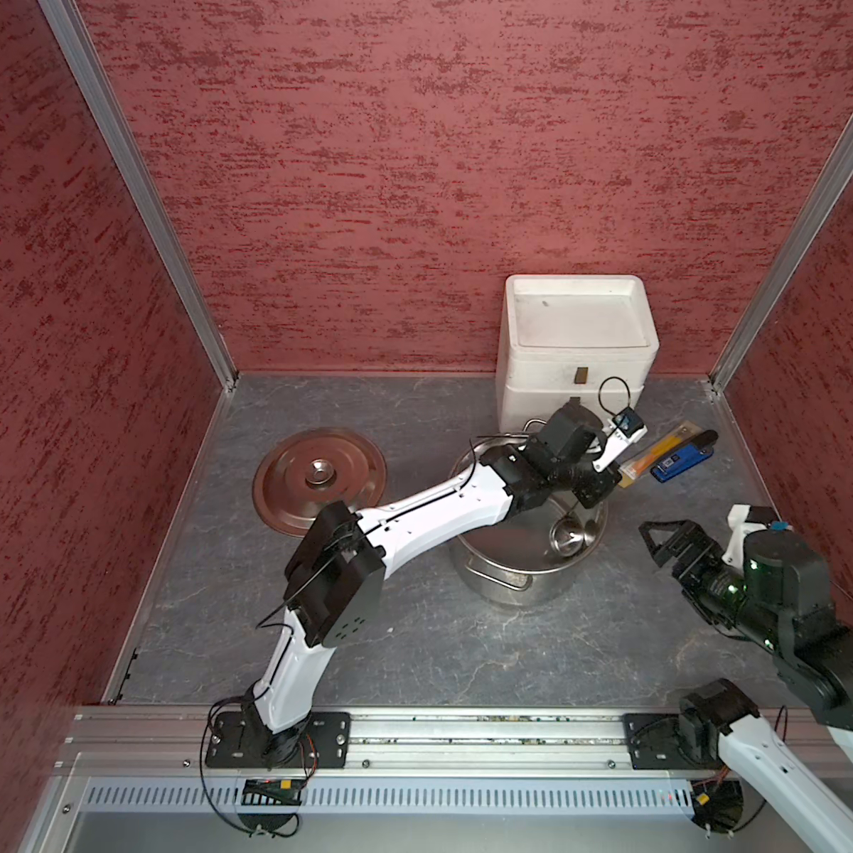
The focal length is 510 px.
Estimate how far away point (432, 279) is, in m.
1.062
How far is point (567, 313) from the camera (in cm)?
101.4
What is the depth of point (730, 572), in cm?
58.7
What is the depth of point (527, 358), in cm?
94.5
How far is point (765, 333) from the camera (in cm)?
111.1
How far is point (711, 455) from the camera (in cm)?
109.1
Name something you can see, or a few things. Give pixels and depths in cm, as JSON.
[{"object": "blue stapler", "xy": [701, 446], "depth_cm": 106.2}]
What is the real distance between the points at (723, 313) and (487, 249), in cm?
55.6
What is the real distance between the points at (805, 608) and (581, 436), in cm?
27.6
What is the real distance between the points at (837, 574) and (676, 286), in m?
0.614
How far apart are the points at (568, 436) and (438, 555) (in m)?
0.427
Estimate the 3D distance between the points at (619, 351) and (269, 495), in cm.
72.6
